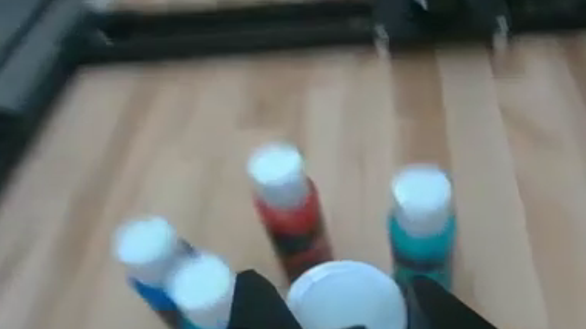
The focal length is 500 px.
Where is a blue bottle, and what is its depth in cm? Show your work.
Pixel: (420, 219)
Opposite edges: (388, 227), (454, 227)
Size in the image = 454 - 388 = 66 px
Real size ≈ 3.2 cm
Distance from the camera = focal length · real size / size in the image = 500 · 3.2 / 66 = 24.2 cm
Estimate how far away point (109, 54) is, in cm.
49.5
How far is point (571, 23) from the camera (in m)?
0.454
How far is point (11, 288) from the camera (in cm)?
33.8
